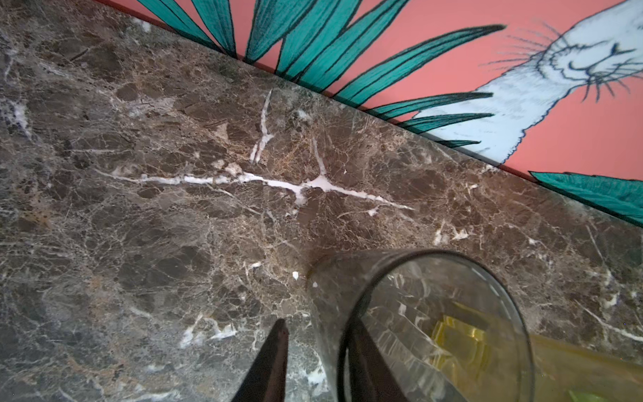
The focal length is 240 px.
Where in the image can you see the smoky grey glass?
(423, 338)

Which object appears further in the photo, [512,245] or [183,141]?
[512,245]

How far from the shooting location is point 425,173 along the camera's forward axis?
0.862ft

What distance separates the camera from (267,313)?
20.9 centimetres

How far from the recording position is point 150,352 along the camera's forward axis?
18.6 cm

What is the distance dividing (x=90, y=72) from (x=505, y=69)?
347 millimetres

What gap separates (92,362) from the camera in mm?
177

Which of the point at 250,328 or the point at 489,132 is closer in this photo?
the point at 250,328

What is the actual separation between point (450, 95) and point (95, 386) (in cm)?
37.0

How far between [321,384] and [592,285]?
34.0 centimetres

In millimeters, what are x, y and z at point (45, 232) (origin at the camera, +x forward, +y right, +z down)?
(179, -217, 23)

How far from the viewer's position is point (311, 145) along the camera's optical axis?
0.777ft

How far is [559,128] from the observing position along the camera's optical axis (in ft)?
0.755

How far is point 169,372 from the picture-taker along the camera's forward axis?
0.188m

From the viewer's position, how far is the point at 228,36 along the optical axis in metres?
0.222

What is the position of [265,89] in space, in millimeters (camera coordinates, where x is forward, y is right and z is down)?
(233, -57, -104)

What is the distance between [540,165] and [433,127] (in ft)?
0.458
